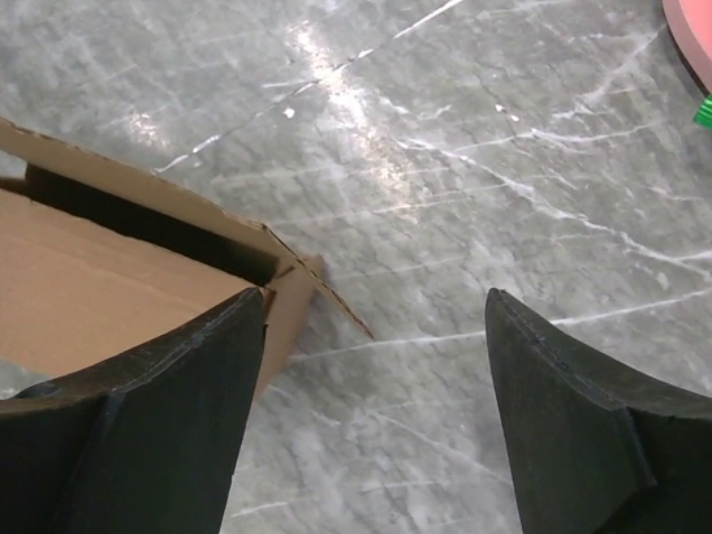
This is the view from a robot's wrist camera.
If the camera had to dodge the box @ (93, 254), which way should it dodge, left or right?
Right.

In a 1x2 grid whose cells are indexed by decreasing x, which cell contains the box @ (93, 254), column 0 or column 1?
Column 1.

